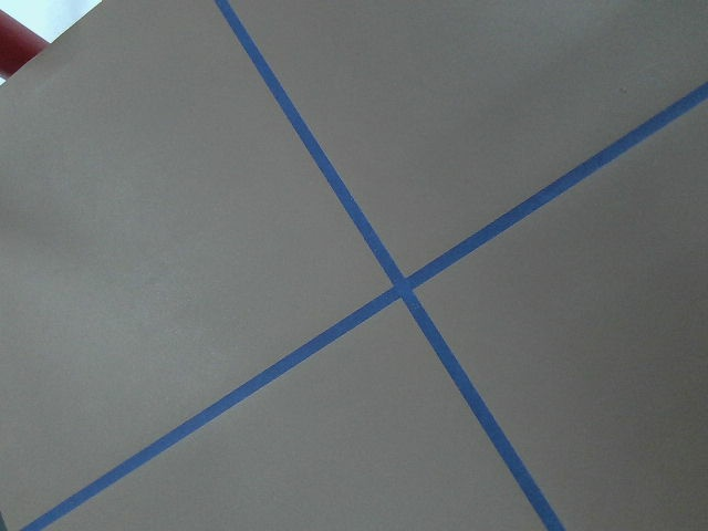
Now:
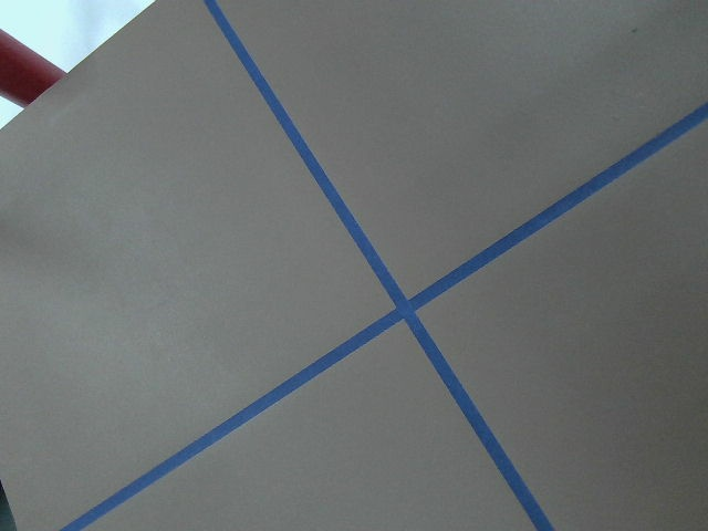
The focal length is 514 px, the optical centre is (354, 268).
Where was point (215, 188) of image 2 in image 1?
[206, 163]
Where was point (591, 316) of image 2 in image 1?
[593, 295]
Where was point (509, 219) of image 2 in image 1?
[510, 196]
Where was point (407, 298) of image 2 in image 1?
[405, 276]
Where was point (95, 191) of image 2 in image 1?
[81, 166]
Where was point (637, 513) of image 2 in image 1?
[638, 495]
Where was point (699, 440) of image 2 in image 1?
[702, 421]
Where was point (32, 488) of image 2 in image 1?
[16, 471]
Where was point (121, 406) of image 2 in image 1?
[108, 387]
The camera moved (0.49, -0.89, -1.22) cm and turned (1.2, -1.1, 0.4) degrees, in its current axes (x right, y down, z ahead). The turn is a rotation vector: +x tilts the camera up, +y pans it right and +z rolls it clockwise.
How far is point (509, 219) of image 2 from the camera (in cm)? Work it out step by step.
In image 1: (510, 196)
Lens distortion: small
Without the rotation = (510, 196) rotated by (-1.2, 1.1, -0.4) degrees = (520, 205)
Disparity in y = 205 - 219 = -14 px
Pixels from centre = 205 - 268 = -63 px
Depth = (focal length * move down - pixels from centre * move ahead) / disparity = (514 * (-0.89) - (-63) * (-1.22)) / (-14) = (-457.46 - 76.86) / (-14) = -534.32 / (-14) = 38.2 cm
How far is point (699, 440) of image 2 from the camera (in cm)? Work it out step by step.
In image 1: (702, 421)
Lens distortion: small
Without the rotation = (702, 421) rotated by (-1.2, 1.1, -0.4) degrees = (720, 432)
Disparity in x = 720 - 699 = 21 px
Pixels from centre = 720 - 354 = 366 px
Depth = (focal length * move right - pixels from centre * move ahead) / disparity = (514 * 0.49 - 366 * (-1.22)) / 21 = (251.86 - (-446.52)) / 21 = 698.38 / 21 = 33.3 cm
